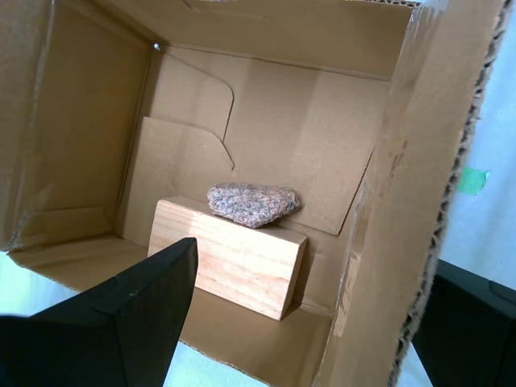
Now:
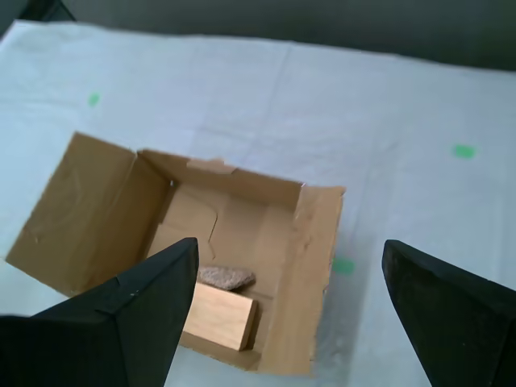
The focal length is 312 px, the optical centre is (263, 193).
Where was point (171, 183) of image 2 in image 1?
[155, 46]
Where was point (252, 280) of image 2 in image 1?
[297, 206]
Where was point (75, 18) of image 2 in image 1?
out of view
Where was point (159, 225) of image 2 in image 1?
[144, 119]
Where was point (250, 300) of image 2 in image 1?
[295, 244]
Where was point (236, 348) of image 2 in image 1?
[275, 317]
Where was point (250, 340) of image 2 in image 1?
[296, 294]
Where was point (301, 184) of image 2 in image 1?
[411, 6]
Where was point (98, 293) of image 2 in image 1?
on the gripper
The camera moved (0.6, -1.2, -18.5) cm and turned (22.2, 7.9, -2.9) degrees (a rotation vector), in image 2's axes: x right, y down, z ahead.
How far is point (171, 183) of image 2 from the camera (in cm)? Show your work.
Same point in image 1: (155, 46)
Lens distortion: small
Corrected for the turn = (155, 46) rotated by (-22.2, -7.9, 2.9) degrees = (122, 167)
Shift in x = 122 - 171 = -49 px
Pixels from centre = 122 - 263 = -141 px
Depth = (focal length * move right - pixels from centre * move ahead) / shift = (312 * 0.6 - (-141) * (-18.5)) / (-49) = (187.2 - 2608.5) / (-49) = -2421.3 / (-49) = 49.4 cm
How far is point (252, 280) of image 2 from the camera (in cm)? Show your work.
Same point in image 1: (297, 206)
Lens distortion: small
Corrected for the turn = (297, 206) rotated by (-22.2, -7.9, 2.9) degrees = (250, 336)
Shift in y = 336 - 280 = 56 px
Pixels from centre = 336 - 193 = 143 px
Depth = (focal length * move down - pixels from centre * move ahead) / shift = (312 * (-1.2) - 143 * (-18.5)) / 56 = (-374.4 - (-2645.5)) / 56 = 2271.1 / 56 = 40.6 cm
